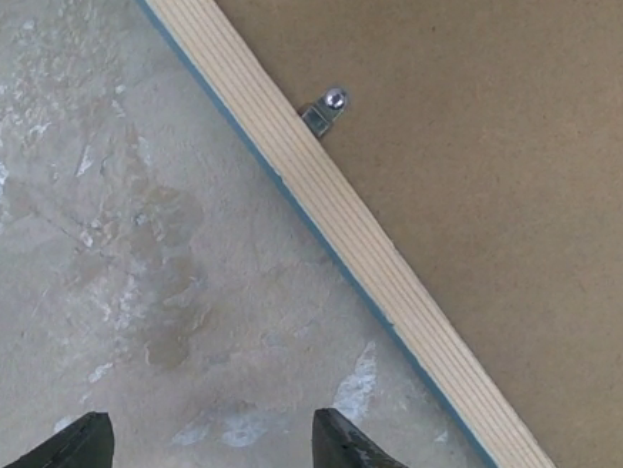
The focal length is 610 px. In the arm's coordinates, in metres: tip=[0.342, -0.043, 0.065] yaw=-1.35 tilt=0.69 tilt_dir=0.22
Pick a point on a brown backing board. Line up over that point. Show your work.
Brown backing board: at (580, 146)
Going straight down, the gripper lands at: (219, 373)
Offset right in the picture ≈ 0.108 m
Offset up in the picture ≈ 0.072 m
Picture right, in the arm's axes = (cos(yaw), sin(yaw)) = (cos(-1.35), sin(-1.35)) = (0.219, -0.976)
Picture up, in the arm's axes = (-sin(yaw), cos(yaw)) = (0.976, 0.219)
Move = offset right * picture right + offset up * picture up = 0.108 * (0.219, -0.976) + 0.072 * (0.976, 0.219) = (0.094, -0.090) m
New position = tip + move = (0.342, -0.043) + (0.094, -0.090) = (0.436, -0.133) m
Distance to move = sqrt(0.094^2 + (-0.090)^2) = 0.130 m
Already lined up (within 0.02 m)? 0.130 >= 0.02, so no
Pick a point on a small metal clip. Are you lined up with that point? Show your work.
Small metal clip: at (321, 113)
Going straight down, the gripper lands at: (219, 373)
Offset right in the picture ≈ 0.031 m
Offset up in the picture ≈ 0.081 m
Picture right, in the arm's axes = (cos(yaw), sin(yaw)) = (cos(-1.35), sin(-1.35)) = (0.219, -0.976)
Picture up, in the arm's axes = (-sin(yaw), cos(yaw)) = (0.976, 0.219)
Move = offset right * picture right + offset up * picture up = 0.031 * (0.219, -0.976) + 0.081 * (0.976, 0.219) = (0.086, -0.013) m
New position = tip + move = (0.342, -0.043) + (0.086, -0.013) = (0.428, -0.056) m
Distance to move = sqrt(0.086^2 + (-0.013)^2) = 0.087 m
Lined up (within 0.02 m)? 0.087 >= 0.02, so no
